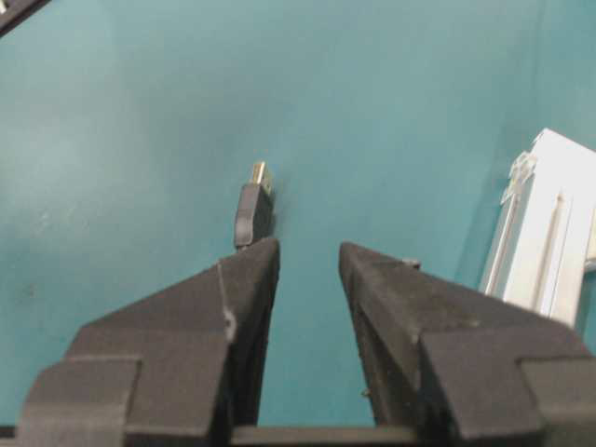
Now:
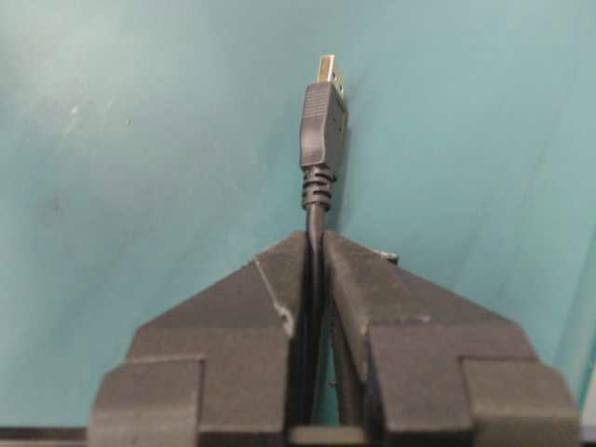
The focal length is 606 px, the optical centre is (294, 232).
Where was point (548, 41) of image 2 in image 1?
[402, 199]
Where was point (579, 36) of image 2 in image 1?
[425, 195]
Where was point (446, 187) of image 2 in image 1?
[328, 305]
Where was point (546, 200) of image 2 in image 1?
hidden
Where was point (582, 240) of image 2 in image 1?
hidden
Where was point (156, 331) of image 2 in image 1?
on the gripper
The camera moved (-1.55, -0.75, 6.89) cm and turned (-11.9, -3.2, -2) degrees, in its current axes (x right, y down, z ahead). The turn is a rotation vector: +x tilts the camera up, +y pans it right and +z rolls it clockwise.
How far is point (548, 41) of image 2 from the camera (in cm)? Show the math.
Match in image 1: (402, 199)
Lens distortion: small
Without the rotation = (402, 199) rotated by (11.9, 3.2, 2) degrees = (445, 73)
Parallax in x = 445 - 548 = -103 px
Pixels from centre = 445 - 294 = 151 px
Depth = (focal length × move right - pixels from centre × move ahead) / parallax = (606 × (-1.55) - 151 × 6.89) / (-103) = (-939.3 - 1040.39) / (-103) = -1979.69 / (-103) = 19.2 cm
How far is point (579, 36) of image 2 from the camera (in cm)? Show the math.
Match in image 1: (425, 195)
Lens distortion: small
Without the rotation = (425, 195) rotated by (11.9, 3.2, 2) degrees = (470, 69)
Parallax in x = 470 - 579 = -109 px
Pixels from centre = 470 - 294 = 176 px
Depth = (focal length × move right - pixels from centre × move ahead) / parallax = (606 × (-1.55) - 176 × 6.89) / (-109) = (-939.3 - 1212.64) / (-109) = -2151.94 / (-109) = 19.7 cm
